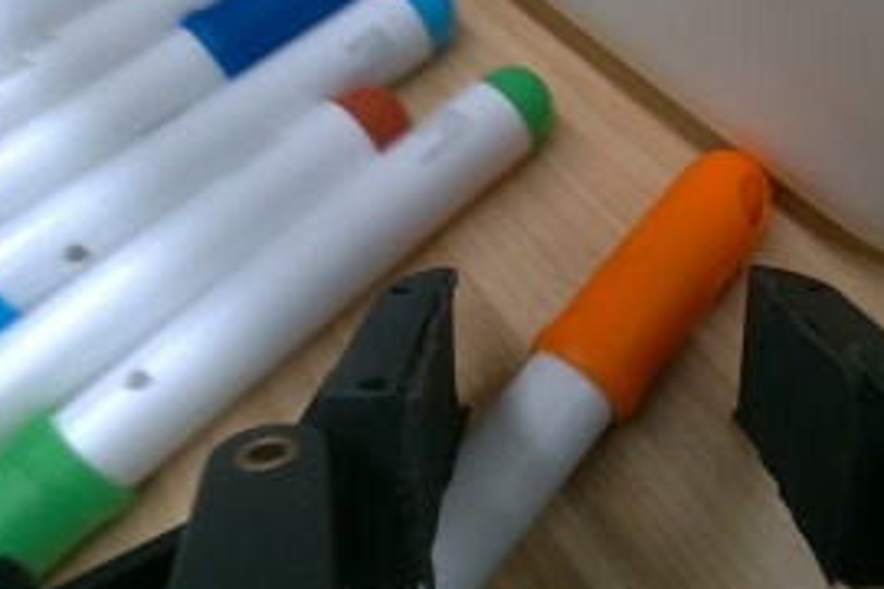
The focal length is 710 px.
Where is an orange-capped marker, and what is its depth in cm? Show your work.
Position in the image: (610, 341)
Opposite edges: (519, 378), (592, 439)
Size in the image = √((592 - 519)² + (439 - 378)²) = 95 px
Physical size ≈ 1.3 cm
Distance = focal length · physical size / size in the image = 710 · 1.3 / 95 = 9.7 cm
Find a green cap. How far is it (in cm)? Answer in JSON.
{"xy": [512, 83], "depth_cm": 12.0}
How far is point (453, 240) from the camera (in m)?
0.122
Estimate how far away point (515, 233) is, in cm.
12.3
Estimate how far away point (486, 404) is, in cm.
11.0
